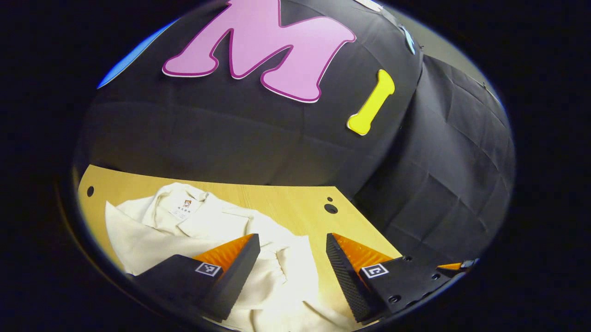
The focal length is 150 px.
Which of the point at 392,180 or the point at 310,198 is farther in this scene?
the point at 392,180

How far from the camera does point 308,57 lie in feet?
0.750

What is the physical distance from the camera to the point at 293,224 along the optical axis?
1.247 ft

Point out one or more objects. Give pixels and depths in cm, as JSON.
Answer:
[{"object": "shirt", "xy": [194, 226], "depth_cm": 23.7}]

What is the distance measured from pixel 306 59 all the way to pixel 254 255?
37.8 cm

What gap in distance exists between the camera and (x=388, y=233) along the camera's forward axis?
59.4cm

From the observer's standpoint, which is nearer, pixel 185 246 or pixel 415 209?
pixel 185 246

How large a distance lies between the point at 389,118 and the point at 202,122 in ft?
2.036

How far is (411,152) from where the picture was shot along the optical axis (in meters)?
0.539

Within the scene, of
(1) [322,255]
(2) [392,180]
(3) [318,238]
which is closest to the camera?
(1) [322,255]

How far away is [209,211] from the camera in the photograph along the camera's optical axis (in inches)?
11.27

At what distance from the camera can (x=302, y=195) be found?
0.500 meters

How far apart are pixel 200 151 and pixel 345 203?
1.813 ft

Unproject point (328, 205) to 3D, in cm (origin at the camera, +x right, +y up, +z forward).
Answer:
(12.3, -15.2, 50.7)

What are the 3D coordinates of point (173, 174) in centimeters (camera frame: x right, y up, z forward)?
(-33.9, -1.9, 30.9)

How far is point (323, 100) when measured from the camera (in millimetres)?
322

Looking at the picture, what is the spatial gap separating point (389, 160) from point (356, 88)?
19.08 inches

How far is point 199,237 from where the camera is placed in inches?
8.66
